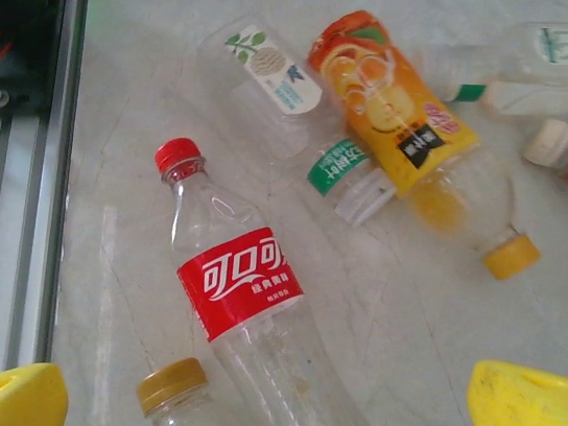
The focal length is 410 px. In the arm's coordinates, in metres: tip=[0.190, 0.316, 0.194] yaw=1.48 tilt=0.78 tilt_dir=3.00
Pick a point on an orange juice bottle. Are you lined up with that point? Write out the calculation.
Orange juice bottle: at (451, 182)
Going straight down, the gripper lands at: (251, 375)
Error right in the image ≈ 0.123 m
Error up in the image ≈ 0.113 m
Image right, in the arm's axes = (cos(yaw), sin(yaw)) = (cos(1.48), sin(1.48)) = (0.091, 0.996)
Image up, in the arm's axes = (-sin(yaw), cos(yaw)) = (-0.996, 0.091)
Move = error right * image right + error up * image up = 0.123 * (0.091, 0.996) + 0.113 * (-0.996, 0.091) = (-0.101, 0.133) m
Goal = tip + move = (0.190, 0.316) + (-0.101, 0.133) = (0.089, 0.449) m
Distance to move = sqrt((-0.101)^2 + 0.133^2) = 0.167 m
Lined up (within 0.02 m)? 0.167 >= 0.02, so no
